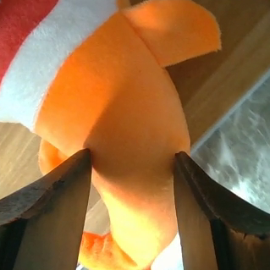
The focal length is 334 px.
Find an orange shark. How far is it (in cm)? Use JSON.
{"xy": [86, 69], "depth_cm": 13.9}
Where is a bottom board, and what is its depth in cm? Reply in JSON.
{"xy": [238, 69], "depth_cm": 17.8}
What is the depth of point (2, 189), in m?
0.29
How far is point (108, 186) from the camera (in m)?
0.15
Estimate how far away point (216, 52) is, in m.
0.18
